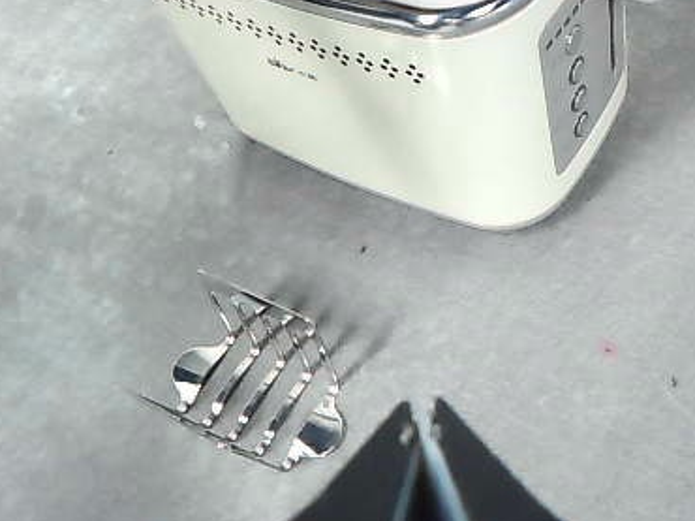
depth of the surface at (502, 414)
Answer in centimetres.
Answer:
About 43.5 cm.
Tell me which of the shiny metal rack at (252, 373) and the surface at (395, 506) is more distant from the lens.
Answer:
My answer is the shiny metal rack at (252, 373).
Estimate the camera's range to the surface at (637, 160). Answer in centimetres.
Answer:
Maybe 48.6 cm.
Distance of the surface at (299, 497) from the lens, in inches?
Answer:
Roughly 17.5 in from the viewpoint.
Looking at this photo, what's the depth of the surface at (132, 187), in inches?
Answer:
The surface at (132, 187) sits about 23.1 in away.
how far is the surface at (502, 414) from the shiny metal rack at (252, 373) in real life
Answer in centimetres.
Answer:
About 14.5 cm.
